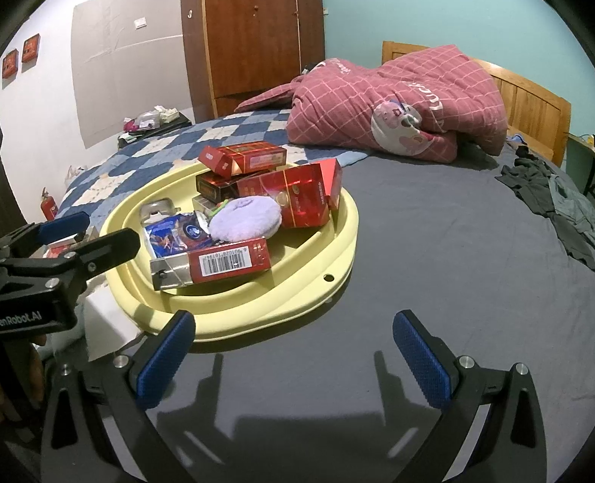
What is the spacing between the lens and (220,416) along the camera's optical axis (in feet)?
0.35

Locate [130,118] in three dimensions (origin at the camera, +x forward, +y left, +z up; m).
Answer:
(1.156, 1.162, 0.874)

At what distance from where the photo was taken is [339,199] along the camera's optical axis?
0.24 metres

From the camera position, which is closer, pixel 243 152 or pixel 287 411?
pixel 287 411

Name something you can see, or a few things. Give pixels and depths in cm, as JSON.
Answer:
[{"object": "sheet", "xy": [429, 261], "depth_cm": 20.5}]

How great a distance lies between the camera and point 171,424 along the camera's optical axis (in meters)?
0.10

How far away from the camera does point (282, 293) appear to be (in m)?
0.15

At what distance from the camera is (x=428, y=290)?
17.8cm

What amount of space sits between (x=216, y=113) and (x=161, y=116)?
0.37 m

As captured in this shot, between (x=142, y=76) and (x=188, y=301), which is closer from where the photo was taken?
(x=188, y=301)

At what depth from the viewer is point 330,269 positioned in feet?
0.56

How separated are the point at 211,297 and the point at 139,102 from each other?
176.9 cm

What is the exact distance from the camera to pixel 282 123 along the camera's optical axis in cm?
62.8

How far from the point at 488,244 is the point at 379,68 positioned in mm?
583

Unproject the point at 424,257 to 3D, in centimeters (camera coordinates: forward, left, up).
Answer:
(20.9, -12.6, -1.6)

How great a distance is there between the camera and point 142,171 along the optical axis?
0.41m

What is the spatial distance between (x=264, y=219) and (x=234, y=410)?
138 millimetres

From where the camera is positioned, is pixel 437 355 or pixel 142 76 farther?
pixel 142 76
